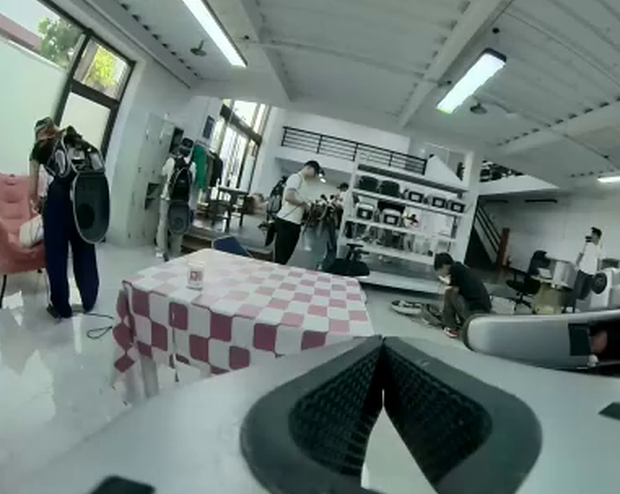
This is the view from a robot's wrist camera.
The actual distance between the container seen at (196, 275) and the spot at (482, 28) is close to 239cm.
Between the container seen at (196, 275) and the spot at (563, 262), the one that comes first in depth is the container seen at (196, 275).
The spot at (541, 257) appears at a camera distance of 323cm.
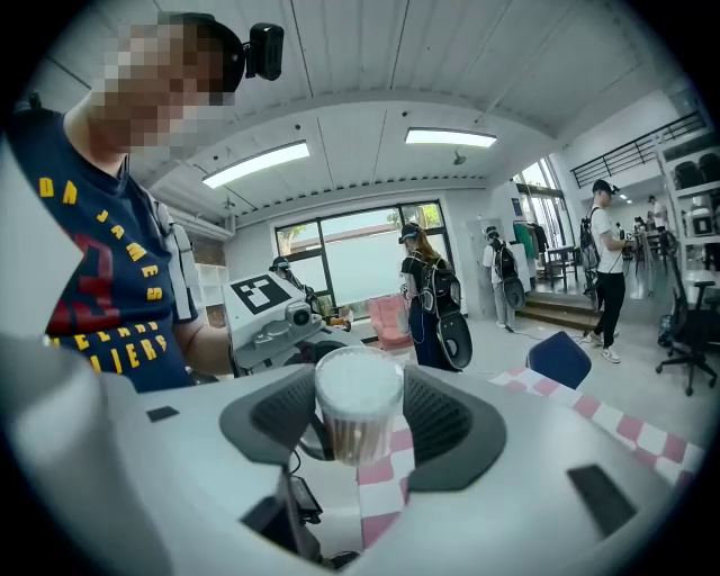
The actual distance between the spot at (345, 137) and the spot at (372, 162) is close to 72cm.
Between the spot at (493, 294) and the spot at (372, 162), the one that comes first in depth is the spot at (372, 162).
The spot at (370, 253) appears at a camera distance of 340cm.
